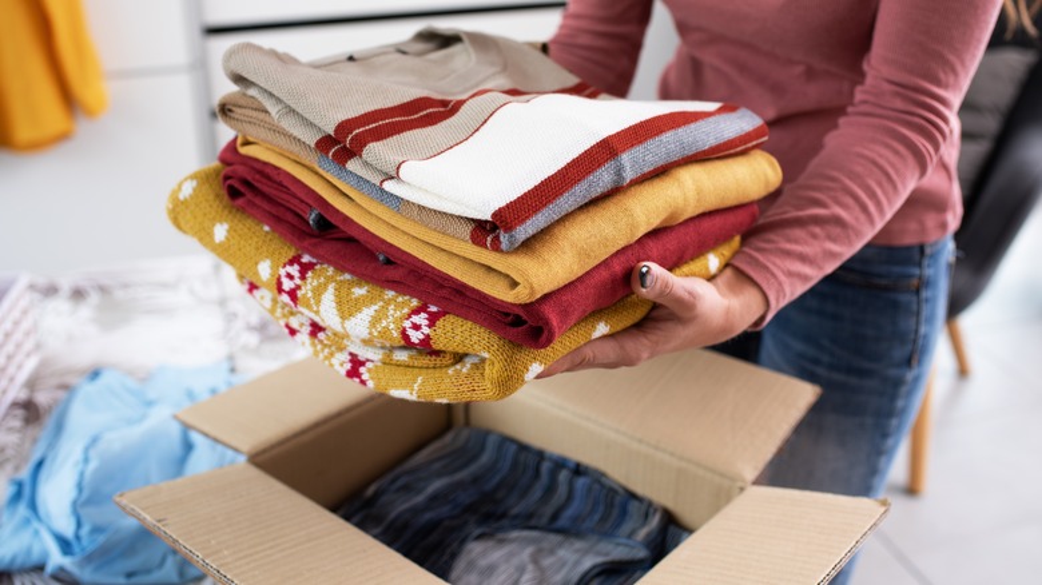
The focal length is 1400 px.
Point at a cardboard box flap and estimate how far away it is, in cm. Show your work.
Location: (688, 406)
Edges: (472, 406), (798, 420)
Span in pixels = √((798 − 472)² + (420 − 406)²) = 326 px
Real span ≈ 26.5 cm
Distance from the camera = focal length × real span ÷ span in pixels = 1400 × 26.5 ÷ 326 = 113.8 cm
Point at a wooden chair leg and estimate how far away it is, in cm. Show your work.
Location: (921, 441)
Edges: (914, 494), (931, 369)
Span in pixels = √((931 − 914)² + (494 − 369)²) = 126 px
Real span ≈ 17.4 cm
Distance from the camera = focal length × real span ÷ span in pixels = 1400 × 17.4 ÷ 126 = 193.3 cm
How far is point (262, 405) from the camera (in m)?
1.154
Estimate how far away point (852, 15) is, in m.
1.077
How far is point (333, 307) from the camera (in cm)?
93.0
